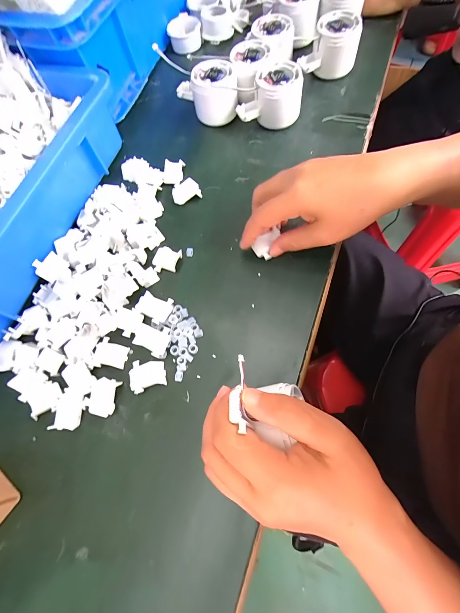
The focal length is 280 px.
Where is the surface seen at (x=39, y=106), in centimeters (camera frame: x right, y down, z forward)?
(-23.4, -24.6, 35.8)

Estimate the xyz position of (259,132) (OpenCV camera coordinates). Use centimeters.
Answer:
(3.9, -23.0, 37.8)

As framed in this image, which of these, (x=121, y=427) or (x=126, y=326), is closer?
(x=121, y=427)

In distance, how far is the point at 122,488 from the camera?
0.246 metres

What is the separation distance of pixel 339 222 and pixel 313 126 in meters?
0.219

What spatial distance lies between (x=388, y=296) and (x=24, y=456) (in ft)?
1.637

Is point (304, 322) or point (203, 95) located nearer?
point (304, 322)

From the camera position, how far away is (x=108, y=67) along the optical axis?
14.55 inches

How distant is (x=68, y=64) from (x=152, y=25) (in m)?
0.171

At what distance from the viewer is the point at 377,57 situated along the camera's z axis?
418mm

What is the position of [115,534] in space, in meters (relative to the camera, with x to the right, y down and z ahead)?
(-0.095, 0.190, 0.233)

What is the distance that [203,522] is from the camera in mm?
227

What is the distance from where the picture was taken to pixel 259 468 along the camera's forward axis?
164 mm

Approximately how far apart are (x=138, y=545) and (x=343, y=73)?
23.52 inches

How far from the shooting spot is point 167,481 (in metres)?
0.243

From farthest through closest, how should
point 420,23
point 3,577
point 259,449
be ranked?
point 420,23, point 3,577, point 259,449

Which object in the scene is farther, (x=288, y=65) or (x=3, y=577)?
(x=288, y=65)

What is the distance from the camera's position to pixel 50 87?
14.00 inches

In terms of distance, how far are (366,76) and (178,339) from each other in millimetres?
442

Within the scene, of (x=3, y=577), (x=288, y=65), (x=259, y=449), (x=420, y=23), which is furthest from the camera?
(x=420, y=23)

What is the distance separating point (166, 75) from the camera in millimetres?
442

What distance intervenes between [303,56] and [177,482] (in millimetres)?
533

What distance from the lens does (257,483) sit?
0.164 m
